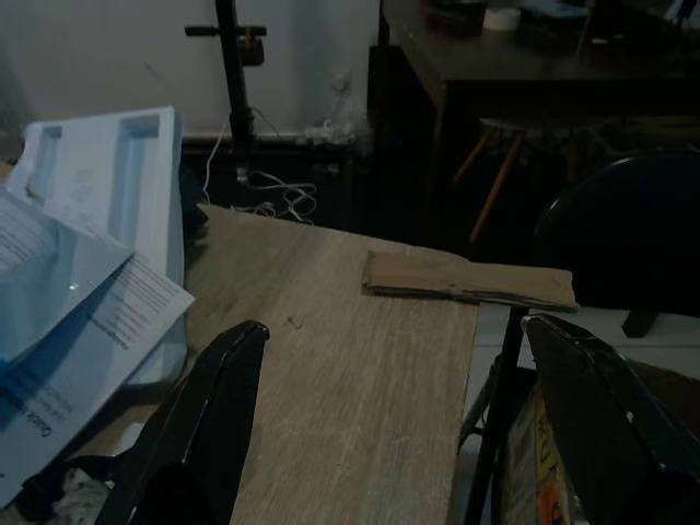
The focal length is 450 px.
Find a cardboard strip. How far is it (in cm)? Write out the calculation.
Pixel: (468, 280)
Opposite edges: (364, 270), (573, 289)
Apparent size = sqrt((573 - 364)**2 + (289 - 270)**2) = 210 px
Real size ~ 14.5 cm
Distance from the camera = focal length * real size / apparent size = 450 * 14.5 / 210 = 31.1 cm
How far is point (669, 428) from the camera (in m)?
0.068
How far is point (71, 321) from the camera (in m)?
0.245
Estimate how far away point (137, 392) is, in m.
0.253
